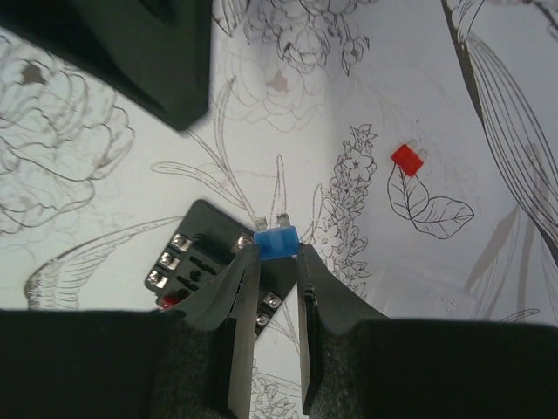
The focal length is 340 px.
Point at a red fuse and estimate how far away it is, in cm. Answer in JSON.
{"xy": [410, 161], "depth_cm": 22.0}
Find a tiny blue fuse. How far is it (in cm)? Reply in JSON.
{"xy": [277, 242], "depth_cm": 14.6}
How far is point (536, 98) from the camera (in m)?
0.22
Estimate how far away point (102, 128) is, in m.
0.22
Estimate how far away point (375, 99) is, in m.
0.22
